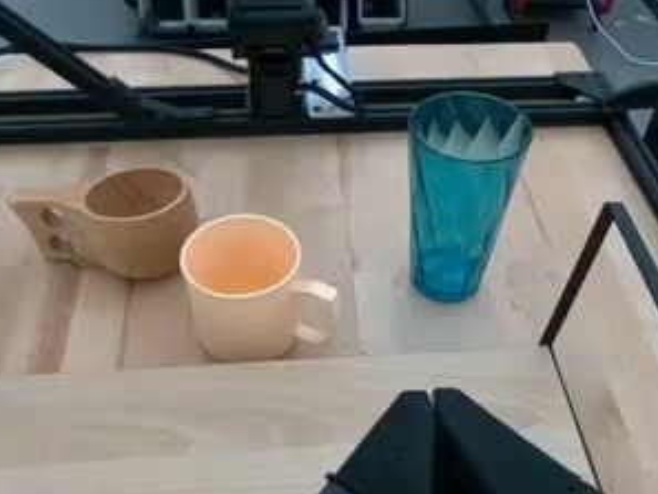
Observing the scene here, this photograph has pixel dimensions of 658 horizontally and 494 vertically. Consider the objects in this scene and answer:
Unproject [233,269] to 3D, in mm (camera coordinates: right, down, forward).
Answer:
(-71, 17, 547)

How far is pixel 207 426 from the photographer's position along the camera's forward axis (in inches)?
18.33

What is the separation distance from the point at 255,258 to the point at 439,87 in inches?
14.71

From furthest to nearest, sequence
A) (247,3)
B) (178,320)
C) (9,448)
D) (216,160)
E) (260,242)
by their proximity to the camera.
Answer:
1. (216,160)
2. (247,3)
3. (178,320)
4. (260,242)
5. (9,448)

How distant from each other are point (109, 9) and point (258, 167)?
2.28 m

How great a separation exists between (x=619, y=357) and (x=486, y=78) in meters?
0.39

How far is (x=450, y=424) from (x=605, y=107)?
771mm

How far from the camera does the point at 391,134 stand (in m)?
0.78

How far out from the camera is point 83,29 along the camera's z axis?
2.63 metres

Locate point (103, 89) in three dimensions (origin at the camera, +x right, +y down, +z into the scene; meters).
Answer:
(-0.223, -0.154, 0.730)

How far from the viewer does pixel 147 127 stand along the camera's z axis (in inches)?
29.94

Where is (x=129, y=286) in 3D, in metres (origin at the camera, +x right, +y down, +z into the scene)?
(-0.169, 0.035, 0.617)

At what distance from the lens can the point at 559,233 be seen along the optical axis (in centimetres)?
66.7

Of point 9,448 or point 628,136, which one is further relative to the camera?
point 628,136

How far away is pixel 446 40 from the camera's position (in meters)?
0.93

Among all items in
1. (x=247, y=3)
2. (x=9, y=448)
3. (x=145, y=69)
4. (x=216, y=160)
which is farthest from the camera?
(x=145, y=69)

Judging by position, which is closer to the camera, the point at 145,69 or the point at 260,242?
the point at 260,242

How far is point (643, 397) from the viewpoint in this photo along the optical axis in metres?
0.53

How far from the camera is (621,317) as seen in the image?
0.59 metres

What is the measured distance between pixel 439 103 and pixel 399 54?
0.36 m

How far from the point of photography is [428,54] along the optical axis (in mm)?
888

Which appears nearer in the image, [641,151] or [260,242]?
[260,242]
